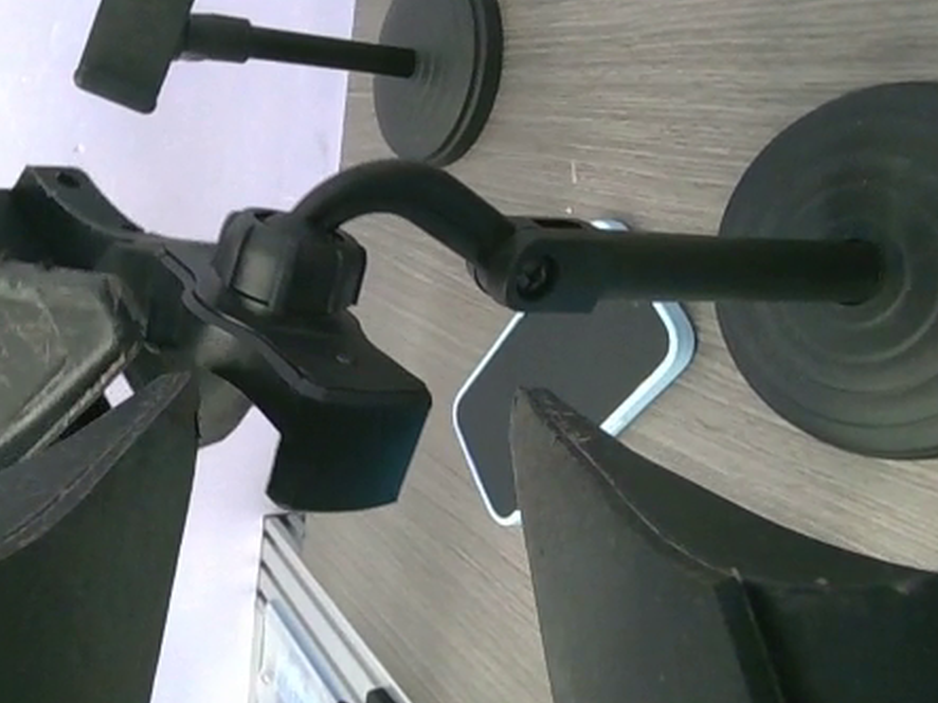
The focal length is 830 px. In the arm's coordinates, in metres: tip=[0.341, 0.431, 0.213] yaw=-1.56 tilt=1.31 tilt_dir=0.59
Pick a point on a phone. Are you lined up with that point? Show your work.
Phone: at (606, 361)
Going straight down, the gripper lands at: (926, 394)
Gap right in the image ≈ -0.129 m
Gap up in the image ≈ 0.009 m
Image right, in the arm's axes = (cos(yaw), sin(yaw)) = (cos(-1.56), sin(-1.56)) = (0.011, -1.000)
Image up, in the arm's axes = (-sin(yaw), cos(yaw)) = (1.000, 0.011)
Move = gap right × image right + gap up × image up = -0.129 × (0.011, -1.000) + 0.009 × (1.000, 0.011) = (0.008, 0.129) m
Target = tip + move = (0.341, 0.431) + (0.008, 0.129) = (0.349, 0.560) m
Distance to move = √(0.008² + 0.129²) = 0.129 m
Lined up (within 0.02 m)? 0.129 ≥ 0.02, so no
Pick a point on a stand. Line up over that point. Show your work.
Stand: at (433, 62)
Going straight down, the gripper lands at: (926, 394)
Gap right in the image ≈ -0.238 m
Gap up in the image ≈ 0.168 m
Image right, in the arm's axes = (cos(yaw), sin(yaw)) = (cos(-1.56), sin(-1.56)) = (0.011, -1.000)
Image up, in the arm's axes = (-sin(yaw), cos(yaw)) = (1.000, 0.011)
Move = gap right × image right + gap up × image up = -0.238 × (0.011, -1.000) + 0.168 × (1.000, 0.011) = (0.165, 0.240) m
Target = tip + move = (0.341, 0.431) + (0.165, 0.240) = (0.506, 0.671) m
Distance to move = √(0.165² + 0.240²) = 0.291 m
Lined up to begin with (within 0.02 m)? 0.291 ≥ 0.02, so no
